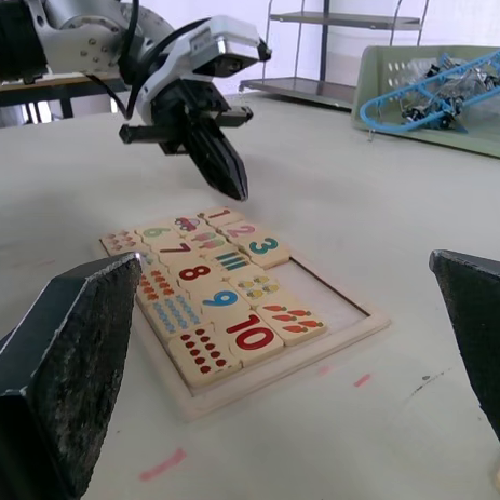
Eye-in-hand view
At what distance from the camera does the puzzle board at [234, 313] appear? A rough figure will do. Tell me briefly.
Roughly 25cm from the viewpoint.
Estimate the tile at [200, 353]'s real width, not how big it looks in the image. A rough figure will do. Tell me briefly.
Close to 3cm.
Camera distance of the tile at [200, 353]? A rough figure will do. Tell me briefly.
Approximately 22cm.
